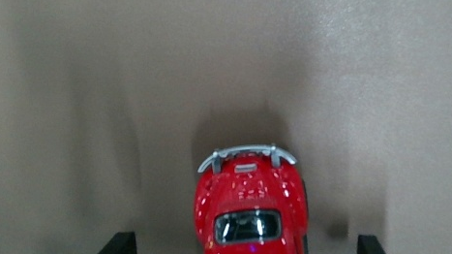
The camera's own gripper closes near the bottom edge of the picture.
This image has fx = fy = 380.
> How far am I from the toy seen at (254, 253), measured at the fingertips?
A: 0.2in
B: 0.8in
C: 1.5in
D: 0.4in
C: 1.5in
